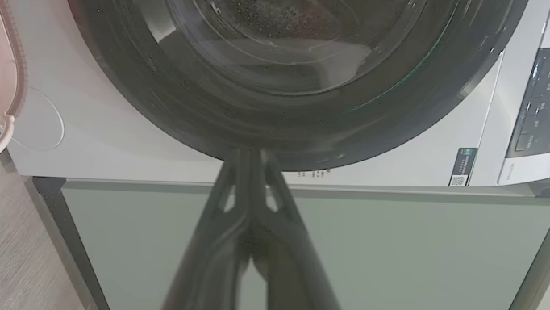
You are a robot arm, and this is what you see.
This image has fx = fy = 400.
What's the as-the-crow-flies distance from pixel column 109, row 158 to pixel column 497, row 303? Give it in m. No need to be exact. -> 0.73 meters
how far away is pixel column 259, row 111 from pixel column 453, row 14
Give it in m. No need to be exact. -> 0.25 meters
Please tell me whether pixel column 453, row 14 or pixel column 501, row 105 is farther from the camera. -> Pixel column 501, row 105
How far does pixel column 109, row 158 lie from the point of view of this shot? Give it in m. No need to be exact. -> 0.61 meters
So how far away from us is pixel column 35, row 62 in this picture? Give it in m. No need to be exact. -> 0.53 meters
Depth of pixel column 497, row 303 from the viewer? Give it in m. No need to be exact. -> 0.74 meters
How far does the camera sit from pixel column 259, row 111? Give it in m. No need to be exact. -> 0.51 meters
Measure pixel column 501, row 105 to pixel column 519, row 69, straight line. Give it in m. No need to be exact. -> 0.05 meters
